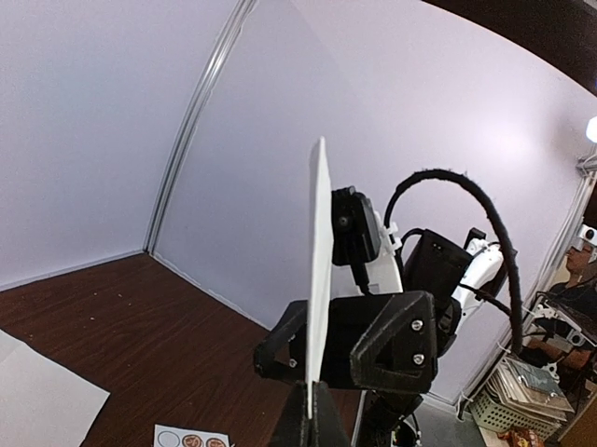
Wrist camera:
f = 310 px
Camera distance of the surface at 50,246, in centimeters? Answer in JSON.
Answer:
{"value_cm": 53.4}
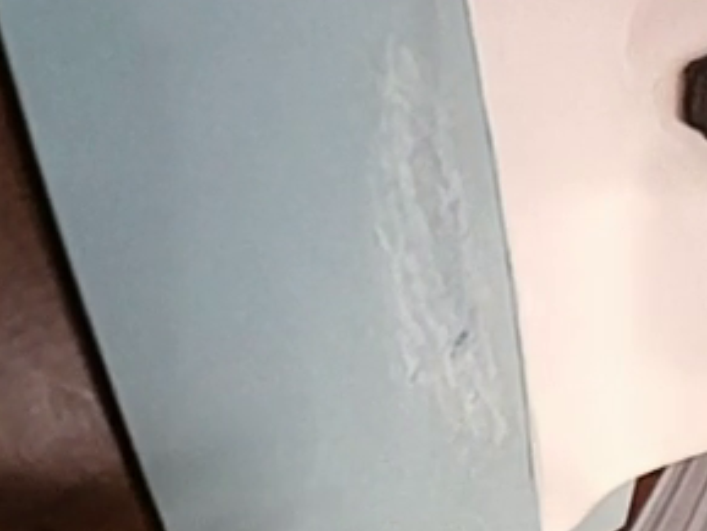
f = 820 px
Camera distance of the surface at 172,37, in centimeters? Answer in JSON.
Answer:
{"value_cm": 10.1}
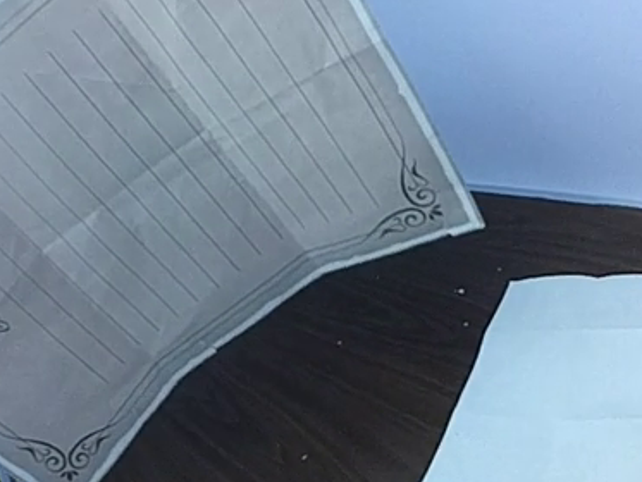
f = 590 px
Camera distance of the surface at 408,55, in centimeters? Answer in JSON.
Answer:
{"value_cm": 74.2}
